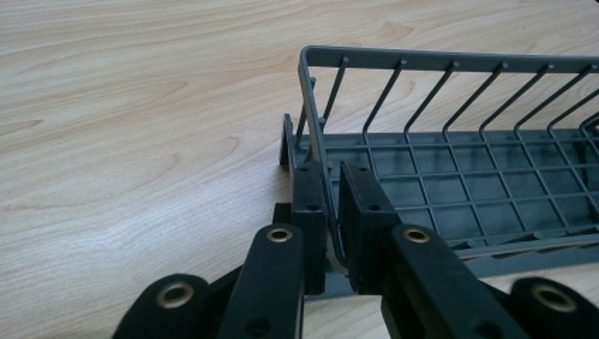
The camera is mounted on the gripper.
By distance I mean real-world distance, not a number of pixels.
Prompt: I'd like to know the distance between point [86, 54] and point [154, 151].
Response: about 10.7 cm

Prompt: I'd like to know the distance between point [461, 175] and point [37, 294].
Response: about 25.4 cm

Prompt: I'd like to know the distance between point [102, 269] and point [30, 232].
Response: about 4.8 cm

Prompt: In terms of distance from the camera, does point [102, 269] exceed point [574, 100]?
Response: nope

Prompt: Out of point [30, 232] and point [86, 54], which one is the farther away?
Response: point [86, 54]

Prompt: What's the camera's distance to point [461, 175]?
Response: about 19.9 cm

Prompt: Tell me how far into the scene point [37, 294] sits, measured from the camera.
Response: about 16.0 cm

